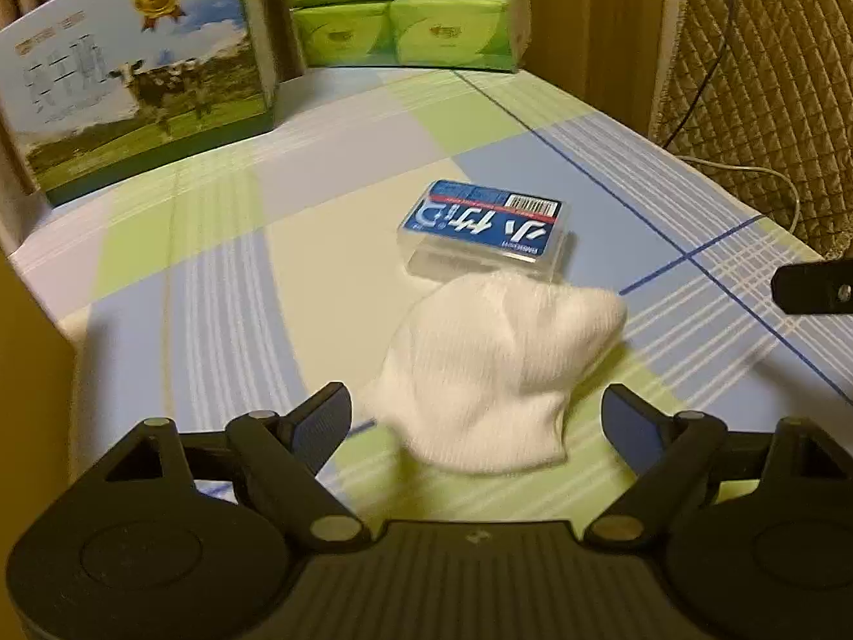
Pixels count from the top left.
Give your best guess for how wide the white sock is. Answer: approximately 7.6 cm
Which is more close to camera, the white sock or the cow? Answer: the white sock
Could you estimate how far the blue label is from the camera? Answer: approximately 25.2 cm
